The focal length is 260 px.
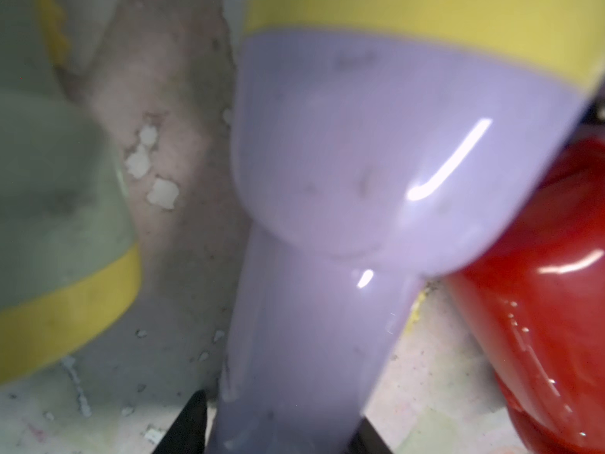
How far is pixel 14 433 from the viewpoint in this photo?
2.95 inches

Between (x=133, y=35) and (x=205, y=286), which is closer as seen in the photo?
(x=133, y=35)

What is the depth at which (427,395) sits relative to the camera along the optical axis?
114 mm

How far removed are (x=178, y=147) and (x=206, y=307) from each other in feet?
0.14

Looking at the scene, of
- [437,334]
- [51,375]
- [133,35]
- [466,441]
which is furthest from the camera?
[466,441]

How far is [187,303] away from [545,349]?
0.09 metres

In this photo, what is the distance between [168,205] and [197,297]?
0.03 metres

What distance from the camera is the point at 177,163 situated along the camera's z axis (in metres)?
0.06

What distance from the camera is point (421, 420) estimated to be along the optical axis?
0.12 metres

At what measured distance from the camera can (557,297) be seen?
6.1 centimetres

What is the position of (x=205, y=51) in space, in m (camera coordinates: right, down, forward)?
(-0.021, -0.034, 0.055)

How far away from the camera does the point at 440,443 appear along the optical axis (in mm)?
131

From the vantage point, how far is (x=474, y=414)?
12.7 centimetres

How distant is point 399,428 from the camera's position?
0.392ft

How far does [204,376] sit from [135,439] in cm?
4.0

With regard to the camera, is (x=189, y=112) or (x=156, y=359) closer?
(x=189, y=112)

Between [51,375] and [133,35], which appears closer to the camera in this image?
[133,35]

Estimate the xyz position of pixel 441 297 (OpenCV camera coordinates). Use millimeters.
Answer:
(47, 23, 95)

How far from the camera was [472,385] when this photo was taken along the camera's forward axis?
0.387 feet

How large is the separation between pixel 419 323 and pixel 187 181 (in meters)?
0.09

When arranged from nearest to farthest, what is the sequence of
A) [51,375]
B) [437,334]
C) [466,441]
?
[51,375]
[437,334]
[466,441]

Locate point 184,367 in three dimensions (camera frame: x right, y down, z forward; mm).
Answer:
(-40, 44, 81)
